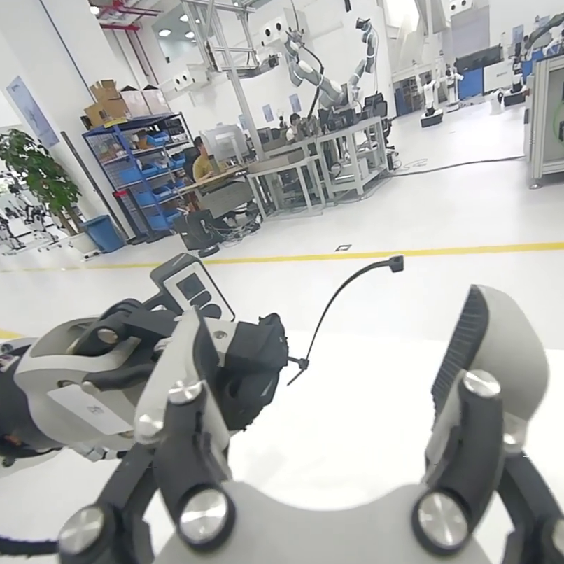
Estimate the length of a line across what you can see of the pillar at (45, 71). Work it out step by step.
True span ≈ 143.1 cm
Edge pixels: (7, 97), (103, 34)
Span in the image = √((103 - 7)² + (97 - 34)²) = 115 px
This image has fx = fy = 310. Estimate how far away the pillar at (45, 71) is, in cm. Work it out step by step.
Distance from the camera = focal length · true span / span in the image = 310 · 143.1 / 115 = 385.7 cm
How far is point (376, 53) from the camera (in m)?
3.769
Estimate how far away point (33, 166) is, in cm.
416.8
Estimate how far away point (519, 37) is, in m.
4.711
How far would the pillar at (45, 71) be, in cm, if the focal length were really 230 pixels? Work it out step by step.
Distance from the camera = focal length · true span / span in the image = 230 · 143.1 / 115 = 286.2 cm
